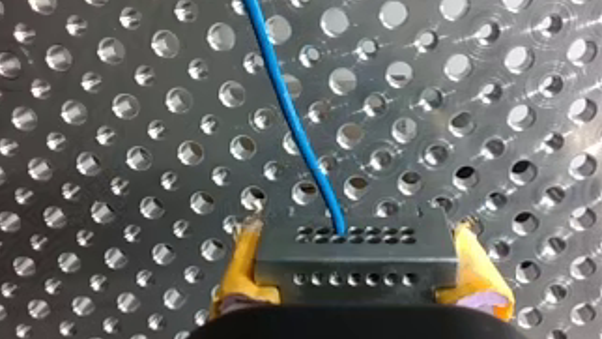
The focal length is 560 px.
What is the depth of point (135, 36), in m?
0.198
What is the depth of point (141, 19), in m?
0.196
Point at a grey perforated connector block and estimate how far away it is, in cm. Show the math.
Position in the image: (384, 265)
Edges: (256, 268), (455, 254)
Apparent span = √((455 − 256)² + (268 − 254)²) = 199 px
Real span ≈ 4.1 cm
Distance = focal length × real span ÷ apparent span = 560 × 4.1 ÷ 199 = 11.5 cm
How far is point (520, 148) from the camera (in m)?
0.200
